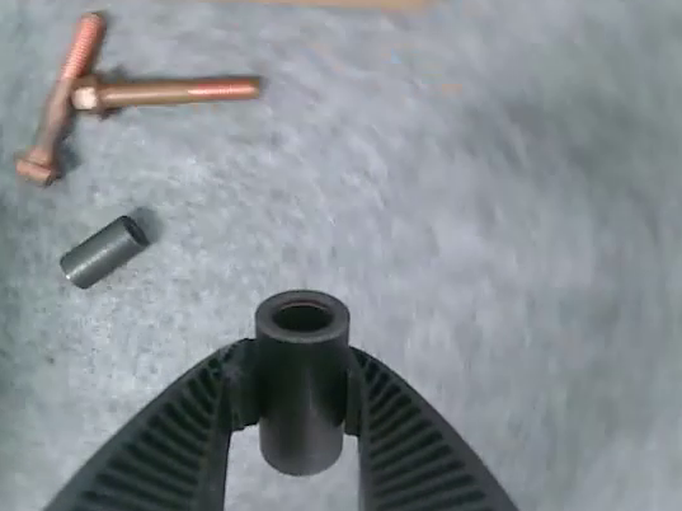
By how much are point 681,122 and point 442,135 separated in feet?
0.350

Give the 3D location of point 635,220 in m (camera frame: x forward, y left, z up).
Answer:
(0.266, -0.135, 0.016)

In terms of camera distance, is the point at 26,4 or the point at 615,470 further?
the point at 615,470

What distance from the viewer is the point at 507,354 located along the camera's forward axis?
27.2 centimetres

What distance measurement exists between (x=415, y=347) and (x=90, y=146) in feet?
0.573

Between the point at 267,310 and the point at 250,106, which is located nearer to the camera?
the point at 267,310

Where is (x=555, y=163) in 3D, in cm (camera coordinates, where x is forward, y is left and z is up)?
(26.2, -9.7, 4.2)

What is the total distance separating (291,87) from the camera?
0.840ft

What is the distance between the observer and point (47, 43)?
0.251 meters

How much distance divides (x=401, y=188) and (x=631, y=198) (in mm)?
105

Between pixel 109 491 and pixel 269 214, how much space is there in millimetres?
187

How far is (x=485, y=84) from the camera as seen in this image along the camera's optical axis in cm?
25.7

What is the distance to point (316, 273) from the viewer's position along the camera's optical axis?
0.266 m

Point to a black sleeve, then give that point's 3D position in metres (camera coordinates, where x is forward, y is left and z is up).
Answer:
(301, 407), at (0.120, 0.008, -0.032)

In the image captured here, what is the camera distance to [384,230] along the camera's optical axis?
264mm

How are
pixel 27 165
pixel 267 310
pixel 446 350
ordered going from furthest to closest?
pixel 446 350, pixel 27 165, pixel 267 310

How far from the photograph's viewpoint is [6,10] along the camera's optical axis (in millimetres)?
249

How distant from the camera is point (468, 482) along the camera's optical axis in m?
0.090
